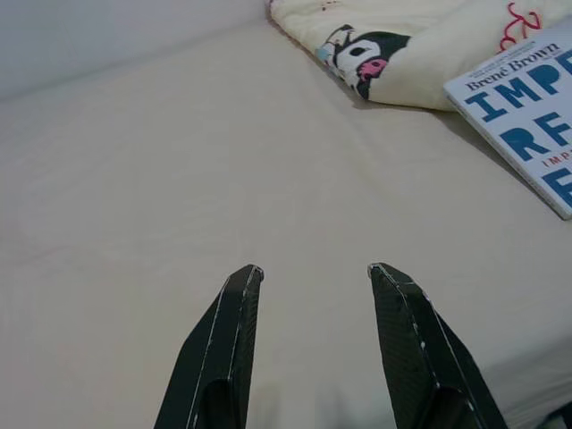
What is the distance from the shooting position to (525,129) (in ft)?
1.22

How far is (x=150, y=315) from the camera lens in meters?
0.33

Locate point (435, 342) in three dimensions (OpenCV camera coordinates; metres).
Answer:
(0.030, 0.026, 0.075)

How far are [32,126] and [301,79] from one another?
559 mm

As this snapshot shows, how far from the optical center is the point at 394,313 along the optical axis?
0.09m

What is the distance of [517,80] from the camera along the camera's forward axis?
397 millimetres

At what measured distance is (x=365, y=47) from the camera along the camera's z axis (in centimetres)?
51.5

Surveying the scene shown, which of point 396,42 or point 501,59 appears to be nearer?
point 501,59

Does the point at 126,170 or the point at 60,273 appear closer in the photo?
the point at 60,273

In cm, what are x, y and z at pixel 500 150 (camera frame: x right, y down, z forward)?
(21.9, -6.6, 37.9)

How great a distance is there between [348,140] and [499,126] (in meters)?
0.16

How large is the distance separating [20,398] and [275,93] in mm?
493

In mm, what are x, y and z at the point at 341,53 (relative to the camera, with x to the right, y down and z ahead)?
(78, -238, 540)

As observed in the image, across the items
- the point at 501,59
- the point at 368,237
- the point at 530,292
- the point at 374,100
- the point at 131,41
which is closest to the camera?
the point at 530,292

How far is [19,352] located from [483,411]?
1.287 feet

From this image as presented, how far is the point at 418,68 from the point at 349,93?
0.377ft

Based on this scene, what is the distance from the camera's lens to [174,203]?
17.24 inches

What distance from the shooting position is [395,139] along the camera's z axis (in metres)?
0.44

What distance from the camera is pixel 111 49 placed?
83.9cm

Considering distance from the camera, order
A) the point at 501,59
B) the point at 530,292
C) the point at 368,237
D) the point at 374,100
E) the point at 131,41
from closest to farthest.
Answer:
the point at 530,292 → the point at 368,237 → the point at 501,59 → the point at 374,100 → the point at 131,41

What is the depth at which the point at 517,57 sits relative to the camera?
1.334 feet

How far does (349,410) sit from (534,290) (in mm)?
168

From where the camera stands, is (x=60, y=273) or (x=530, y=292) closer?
(x=530, y=292)
